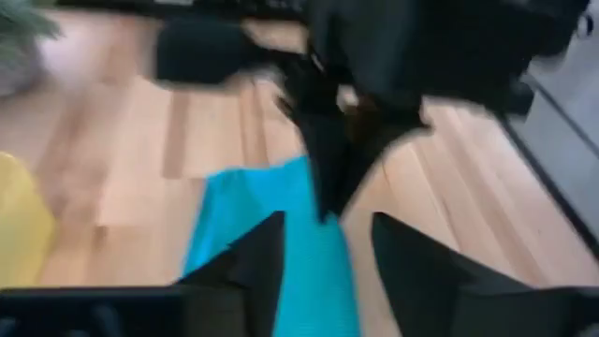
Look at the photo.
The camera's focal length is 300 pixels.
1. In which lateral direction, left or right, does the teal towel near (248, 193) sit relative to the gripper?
left
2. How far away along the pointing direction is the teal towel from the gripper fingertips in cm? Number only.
15.7
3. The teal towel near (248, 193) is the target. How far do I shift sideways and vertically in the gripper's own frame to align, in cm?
left by 6.0 and down by 5.8
